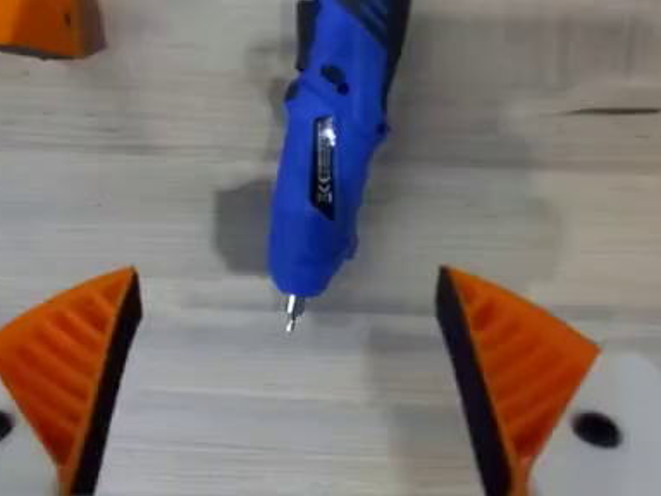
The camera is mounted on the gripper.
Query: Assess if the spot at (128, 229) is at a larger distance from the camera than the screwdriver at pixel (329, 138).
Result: yes
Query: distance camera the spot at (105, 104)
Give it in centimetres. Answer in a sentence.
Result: The z-distance from the camera to the spot at (105, 104) is 34.5 centimetres.
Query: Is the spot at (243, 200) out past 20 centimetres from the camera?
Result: yes
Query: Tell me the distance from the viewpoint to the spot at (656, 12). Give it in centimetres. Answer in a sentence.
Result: In this image, the depth of the spot at (656, 12) is roughly 34.5 centimetres.
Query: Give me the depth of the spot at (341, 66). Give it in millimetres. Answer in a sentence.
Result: The estimated depth of the spot at (341, 66) from the camera is 306 millimetres.
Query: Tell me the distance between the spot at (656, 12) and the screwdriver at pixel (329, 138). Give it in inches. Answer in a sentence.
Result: The vector from the spot at (656, 12) to the screwdriver at pixel (329, 138) has a length of 7.4 inches.
